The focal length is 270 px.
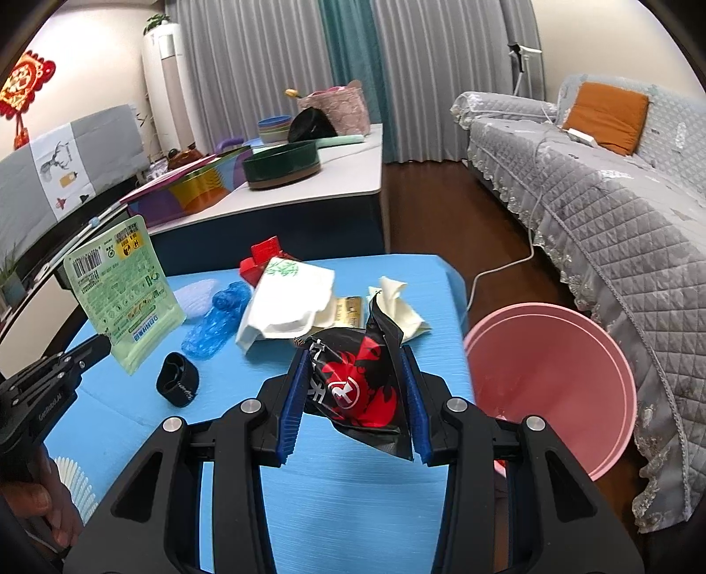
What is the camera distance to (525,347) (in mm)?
334

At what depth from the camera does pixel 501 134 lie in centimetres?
89.2

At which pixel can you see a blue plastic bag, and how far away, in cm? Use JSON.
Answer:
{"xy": [215, 318], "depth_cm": 31.1}

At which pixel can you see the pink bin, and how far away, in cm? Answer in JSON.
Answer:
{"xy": [556, 388], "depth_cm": 32.5}

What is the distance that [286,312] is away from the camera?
0.242 metres

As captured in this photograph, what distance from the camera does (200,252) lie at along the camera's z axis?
423mm

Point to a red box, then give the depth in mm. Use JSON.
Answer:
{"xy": [263, 258], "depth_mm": 296}

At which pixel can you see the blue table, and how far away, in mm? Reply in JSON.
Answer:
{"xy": [353, 507], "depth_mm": 149}

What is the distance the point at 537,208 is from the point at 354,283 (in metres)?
0.772

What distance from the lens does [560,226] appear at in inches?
23.63

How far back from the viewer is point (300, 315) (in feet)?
0.790

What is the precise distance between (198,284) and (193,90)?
225.9cm

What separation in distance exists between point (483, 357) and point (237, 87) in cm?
246.9

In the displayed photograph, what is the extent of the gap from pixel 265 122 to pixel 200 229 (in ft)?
1.921

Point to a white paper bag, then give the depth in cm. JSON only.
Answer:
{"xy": [287, 305], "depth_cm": 24.8}

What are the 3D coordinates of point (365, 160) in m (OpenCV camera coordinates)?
(0.024, -0.255, 0.492)

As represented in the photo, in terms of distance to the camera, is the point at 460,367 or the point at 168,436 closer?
the point at 168,436

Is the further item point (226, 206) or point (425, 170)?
point (425, 170)

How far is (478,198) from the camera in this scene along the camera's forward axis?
1.307 meters

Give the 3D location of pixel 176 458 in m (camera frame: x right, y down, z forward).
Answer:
(-0.048, 0.045, 0.051)

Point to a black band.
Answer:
(176, 384)

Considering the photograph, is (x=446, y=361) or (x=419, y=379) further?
(x=446, y=361)

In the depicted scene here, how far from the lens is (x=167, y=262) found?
445 millimetres
